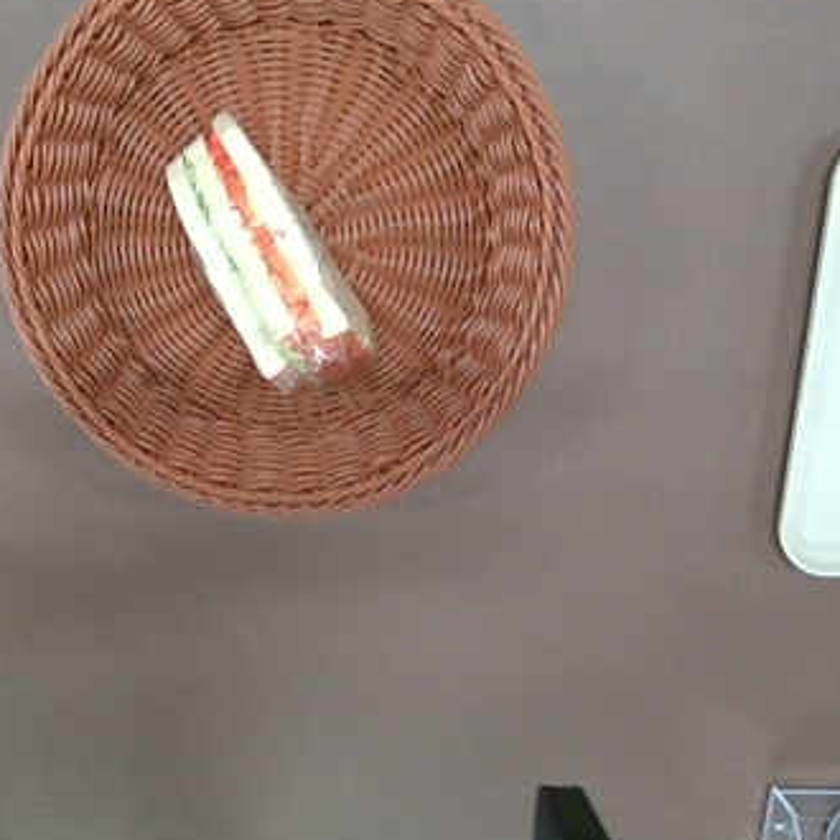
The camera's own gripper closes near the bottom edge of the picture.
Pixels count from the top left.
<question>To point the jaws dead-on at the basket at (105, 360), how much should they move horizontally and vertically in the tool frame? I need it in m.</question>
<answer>0.108 m to the left; 0.056 m up.</answer>
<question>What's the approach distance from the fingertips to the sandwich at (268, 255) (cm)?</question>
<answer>Approximately 32.2 cm.</answer>
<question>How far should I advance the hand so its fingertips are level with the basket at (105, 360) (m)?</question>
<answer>Approximately 0.401 m.</answer>
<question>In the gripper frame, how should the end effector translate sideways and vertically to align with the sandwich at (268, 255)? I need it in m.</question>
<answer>0.013 m to the left; 0.108 m up.</answer>
